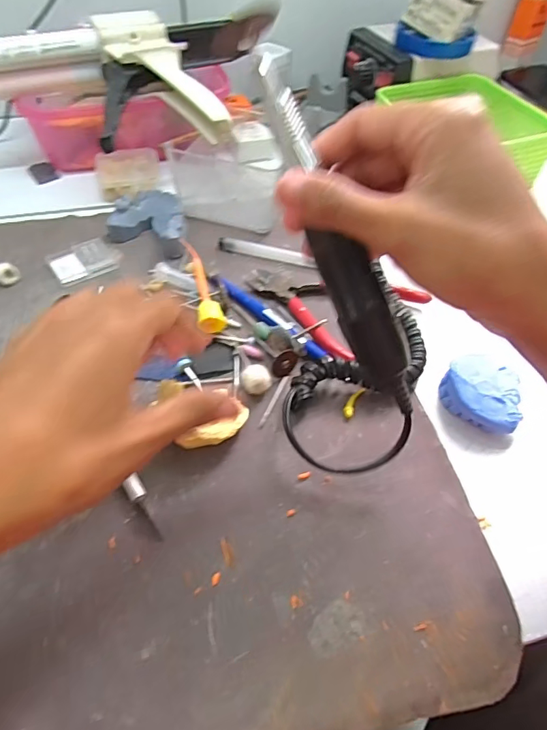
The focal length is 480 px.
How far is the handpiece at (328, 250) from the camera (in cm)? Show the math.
Endpoints: (259, 52), (399, 403)
True size ≈ 17.9 cm
Apparent size = √((399 − 259)² + (403 − 52)²) = 378 px
Distance from the camera = focal length × true size / apparent size = 480 × 17.9 / 378 = 22.7 cm
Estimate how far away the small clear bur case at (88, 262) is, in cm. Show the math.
Endpoints: (53, 273), (117, 249)
True size ≈ 5.4 cm
Apparent size = √((117 − 53)² + (273 − 249)²) = 68 px
Distance from the camera = focal length × true size / apparent size = 480 × 5.4 / 68 = 38.1 cm
